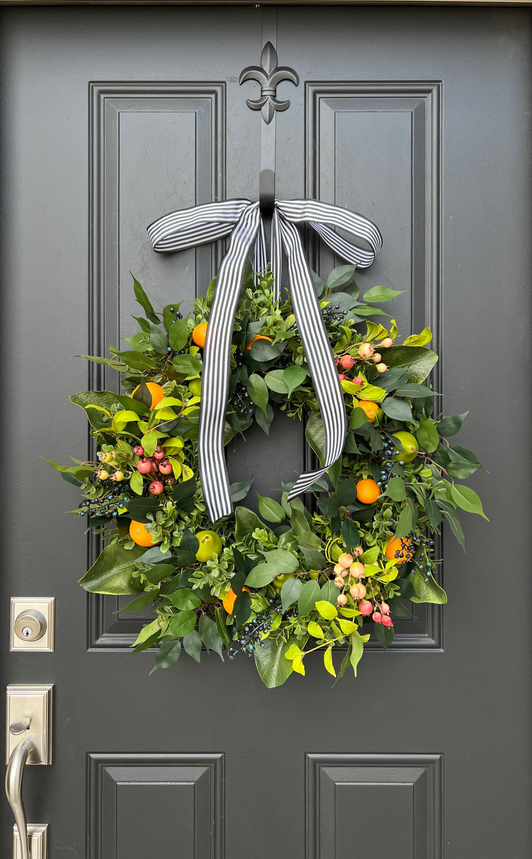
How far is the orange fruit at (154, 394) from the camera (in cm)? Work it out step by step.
Edge pixels: (136, 387), (158, 402)
Physical span ≈ 3.7 cm
Apparent span = √((158 - 136)² + (402 - 387)²) = 27 px
Focal length ≈ 500 px
Depth = focal length × physical span / apparent span = 500 × 3.7 / 27 = 68.5 cm
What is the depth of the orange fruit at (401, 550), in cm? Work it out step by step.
Edge pixels: (385, 550), (413, 550)
Physical span ≈ 3.9 cm
Apparent span = 413 - 385 = 28 px
Depth = focal length × physical span / apparent span = 500 × 3.9 / 28 = 69.6 cm
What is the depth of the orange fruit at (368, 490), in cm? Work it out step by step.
Edge pixels: (368, 478), (368, 504)
Physical span ≈ 3.6 cm
Apparent span = 504 - 478 = 26 px
Depth = focal length × physical span / apparent span = 500 × 3.6 / 26 = 69.2 cm
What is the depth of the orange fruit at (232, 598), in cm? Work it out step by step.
Edge pixels: (247, 587), (225, 611)
Physical span ≈ 4.5 cm
Apparent span = √((247 - 225)² + (611 - 587)²) = 33 px
Depth = focal length × physical span / apparent span = 500 × 4.5 / 33 = 68.2 cm
